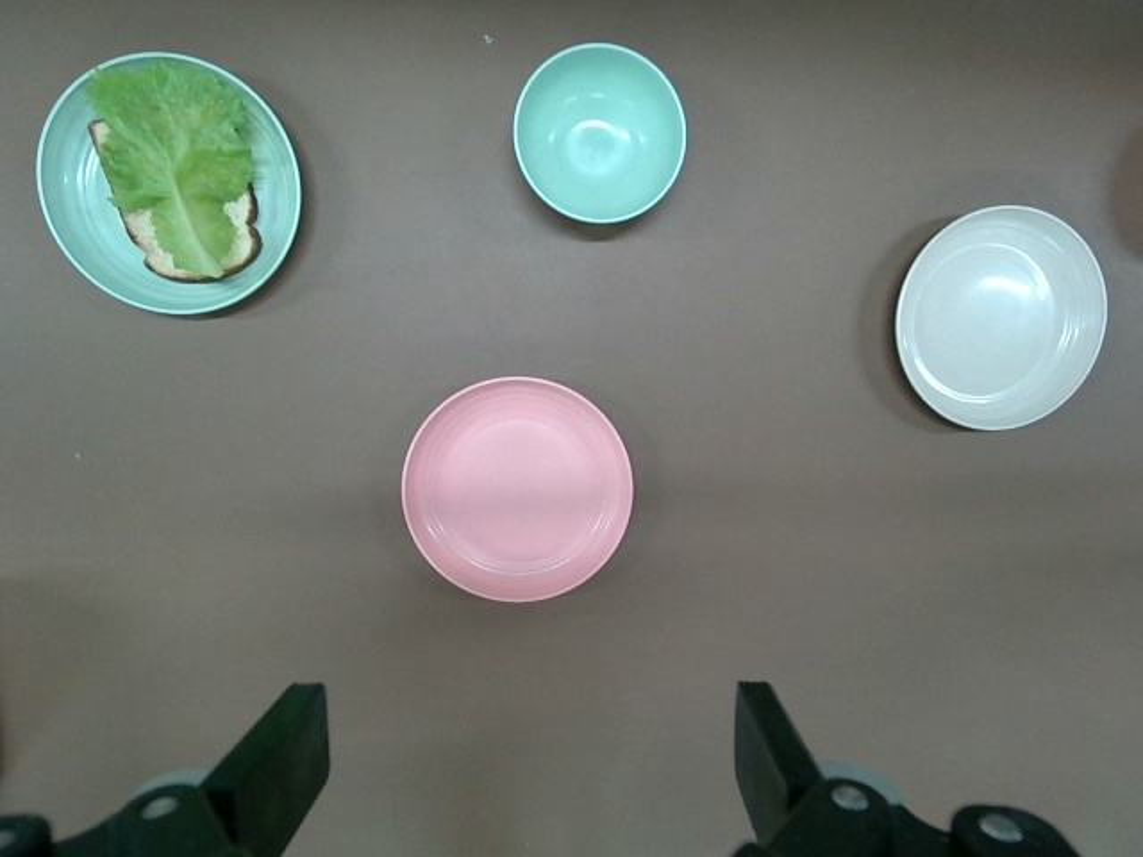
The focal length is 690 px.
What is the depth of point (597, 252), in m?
0.598
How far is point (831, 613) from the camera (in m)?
0.657
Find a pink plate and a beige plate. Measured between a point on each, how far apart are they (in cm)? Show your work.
Pink plate: pixel (520, 486), depth ~ 61.9 cm
Beige plate: pixel (1002, 318), depth ~ 61.8 cm
Difference in the image plane ~ 45.9 cm
Depth difference = 61.9 - 61.8 = 0.1 cm
Straight-line distance = sqrt(difference in the image plane**2 + depth difference**2) = sqrt(45.9**2 + 0.1**2) = 45.9 cm
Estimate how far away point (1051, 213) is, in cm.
61.8
